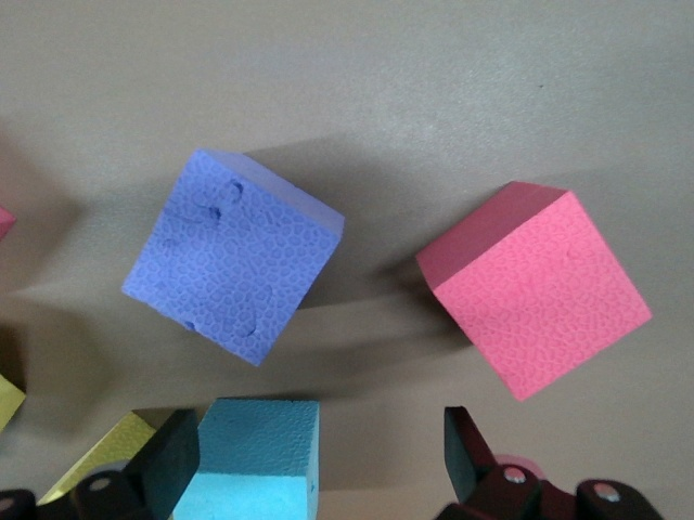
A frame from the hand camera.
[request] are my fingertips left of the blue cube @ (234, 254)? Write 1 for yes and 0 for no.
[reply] 0
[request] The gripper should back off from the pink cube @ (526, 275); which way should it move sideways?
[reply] left
